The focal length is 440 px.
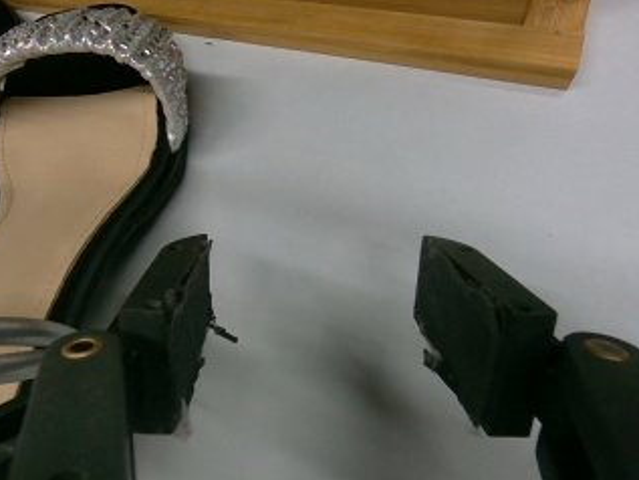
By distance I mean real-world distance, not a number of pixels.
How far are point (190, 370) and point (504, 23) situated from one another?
0.181m

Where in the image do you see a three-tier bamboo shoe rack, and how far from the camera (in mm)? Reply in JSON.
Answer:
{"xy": [353, 31], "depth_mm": 184}

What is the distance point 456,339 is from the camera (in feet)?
0.278

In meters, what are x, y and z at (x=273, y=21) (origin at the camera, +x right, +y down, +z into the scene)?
(-0.021, -0.097, 0.192)

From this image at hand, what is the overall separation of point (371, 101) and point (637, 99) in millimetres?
92

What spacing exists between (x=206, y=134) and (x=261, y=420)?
115mm

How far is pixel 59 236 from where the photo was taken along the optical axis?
0.126 metres

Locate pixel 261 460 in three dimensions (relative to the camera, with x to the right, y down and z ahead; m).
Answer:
(-0.017, 0.063, 0.123)

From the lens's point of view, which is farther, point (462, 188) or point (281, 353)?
point (462, 188)

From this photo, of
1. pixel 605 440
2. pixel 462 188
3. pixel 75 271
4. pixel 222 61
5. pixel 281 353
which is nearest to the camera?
pixel 605 440

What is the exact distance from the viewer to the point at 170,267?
0.267 ft

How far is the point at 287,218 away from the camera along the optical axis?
0.158m

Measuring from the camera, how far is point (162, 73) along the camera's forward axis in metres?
0.149

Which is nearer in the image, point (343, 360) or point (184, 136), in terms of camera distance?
point (343, 360)

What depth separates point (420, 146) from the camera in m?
0.166

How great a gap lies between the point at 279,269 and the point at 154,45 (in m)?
0.090

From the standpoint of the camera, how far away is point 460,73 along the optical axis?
179 millimetres

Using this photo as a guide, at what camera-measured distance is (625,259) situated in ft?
0.460
